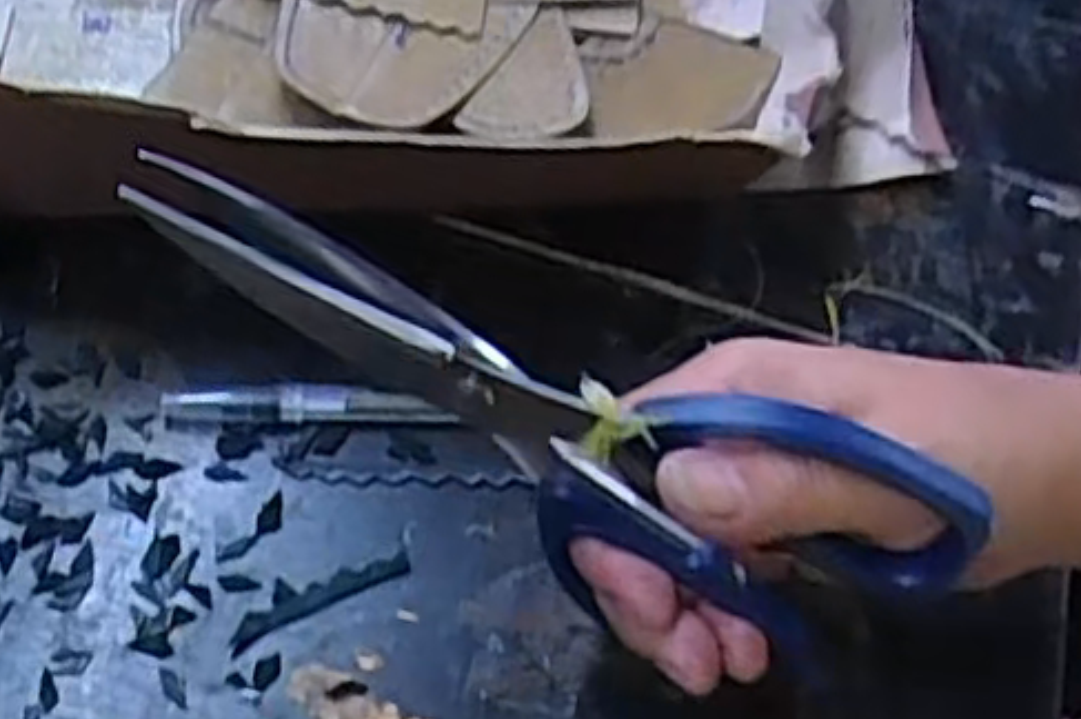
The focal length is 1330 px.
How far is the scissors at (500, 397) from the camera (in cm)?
28.8
